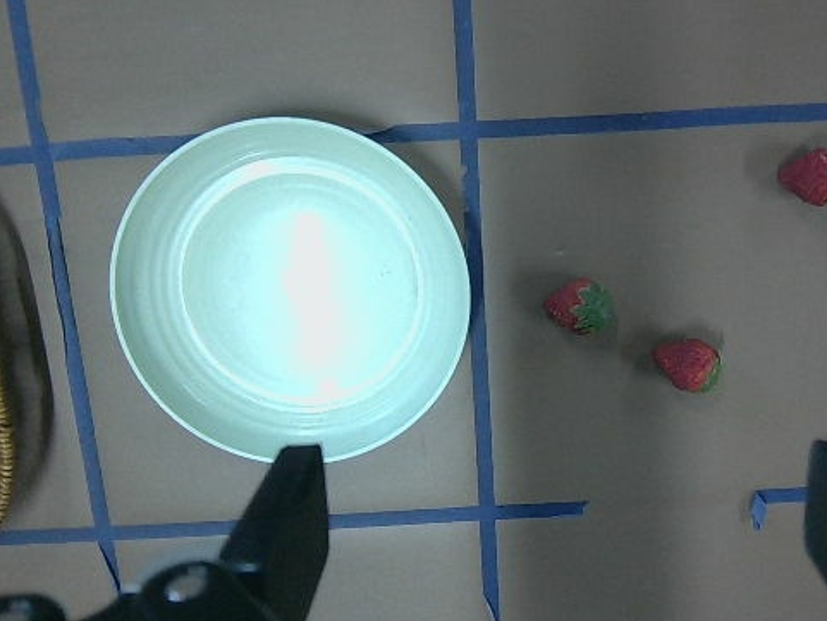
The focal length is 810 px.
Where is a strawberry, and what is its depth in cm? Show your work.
Location: (815, 178)
Edges: (812, 150), (812, 203)
Span in the image = 203 - 150 = 53 px
Physical span ≈ 2.9 cm
Depth = focal length · physical span / span in the image = 810 · 2.9 / 53 = 44.3 cm
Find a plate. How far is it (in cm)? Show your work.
Location: (293, 286)
Edges: (110, 289), (468, 289)
Span in the image = 468 - 110 = 358 px
Physical span ≈ 19.7 cm
Depth = focal length · physical span / span in the image = 810 · 19.7 / 358 = 44.6 cm
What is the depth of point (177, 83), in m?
0.440
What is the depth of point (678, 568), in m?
0.516
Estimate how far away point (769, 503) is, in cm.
50.7
